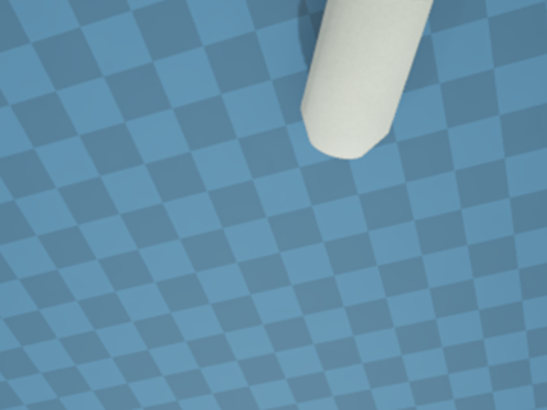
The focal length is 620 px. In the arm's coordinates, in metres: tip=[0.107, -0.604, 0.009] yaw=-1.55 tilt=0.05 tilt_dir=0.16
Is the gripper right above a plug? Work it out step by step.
Plug: at (369, 32)
Going straight down, the gripper lands at: (263, 93)
Error right in the picture: about 0.021 m
Error up in the picture: about 0.022 m
Picture right, in the arm's axes = (cos(yaw), sin(yaw)) = (cos(-1.55), sin(-1.55)) = (0.021, -1.000)
Picture up, in the arm's axes = (-sin(yaw), cos(yaw)) = (1.000, 0.021)
Move = error right * picture right + error up * picture up = 0.021 * (0.021, -1.000) + 0.022 * (1.000, 0.021) = (0.022, -0.021) m
Goal = tip + move = (0.107, -0.604) + (0.022, -0.021) = (0.129, -0.625) m
Length of the move = sqrt(0.022^2 + (-0.021)^2) = 0.030 m
Lined up (within 0.02 m)? 0.030 >= 0.02, so no
